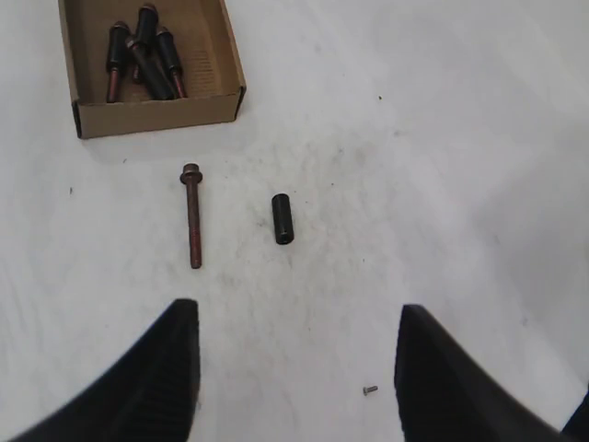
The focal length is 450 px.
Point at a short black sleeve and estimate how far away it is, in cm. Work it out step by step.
Pixel: (283, 219)
Opposite edges: (279, 193), (285, 244)
Size in pixels = √((285 − 279)² + (244 − 193)²) = 51 px
Actual size ≈ 3.9 cm
Depth = focal length × actual size ÷ size in pixels = 450 × 3.9 ÷ 51 = 34.4 cm
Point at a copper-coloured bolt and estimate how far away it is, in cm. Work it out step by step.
Pixel: (192, 216)
Opposite edges: (191, 163), (191, 267)
Size in pixels = 267 − 163 = 104 px
Actual size ≈ 7.8 cm
Depth = focal length × actual size ÷ size in pixels = 450 × 7.8 ÷ 104 = 33.8 cm
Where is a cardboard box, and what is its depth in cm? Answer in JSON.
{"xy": [155, 112], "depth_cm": 34.5}
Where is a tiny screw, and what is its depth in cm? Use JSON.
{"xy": [371, 389], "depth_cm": 33.6}
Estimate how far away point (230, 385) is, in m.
0.308
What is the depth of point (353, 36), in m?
0.475
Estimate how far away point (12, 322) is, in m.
0.291
